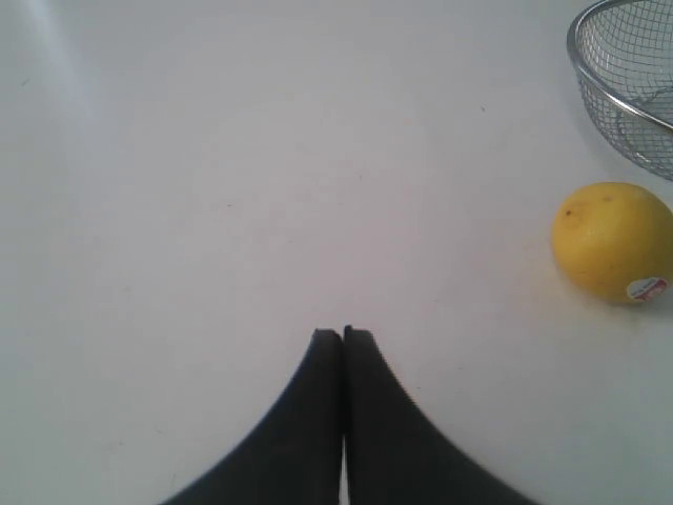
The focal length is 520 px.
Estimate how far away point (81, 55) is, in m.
0.461
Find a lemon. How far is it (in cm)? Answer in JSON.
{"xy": [613, 240], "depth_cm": 23.0}
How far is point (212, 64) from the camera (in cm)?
44.9
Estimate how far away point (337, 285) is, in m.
0.276
